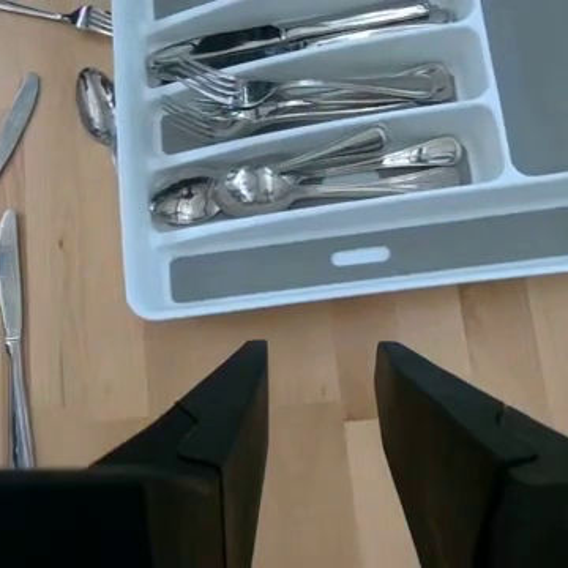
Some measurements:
**Question:** What is the vertical displacement of the spoon at (93, 87) from the gripper axis in the gripper's frame? (in cm)
**Answer:** In the tool frame, the up-or-down offset from the tool line to the spoon at (93, 87) is 5.9 cm up.

**Question:** Is the gap between the fingertips and the knife at (16, 120) smaller than 79 cm? Write 1 for yes and 0 for no.
**Answer:** 1

**Question:** How far past the fingertips, in the pointing direction, is the spoon at (93, 87)? (in cm)
**Answer:** Only counting the approach direction, the spoon at (93, 87) is forward of the fingertip plane by 34.2 cm.

**Question:** In the gripper's own frame, what is the left/right and up/down move toward the fork at (234, 92)? (in cm)
**Answer:** Depth aside, aligning with the fork at (234, 92) needs a move of 4.4 cm to the left and 5.5 cm up.

**Question:** Would you say the spoon at (93, 87) is left or right of the gripper?
**Answer:** The spoon at (93, 87) lies to the gripper's left.

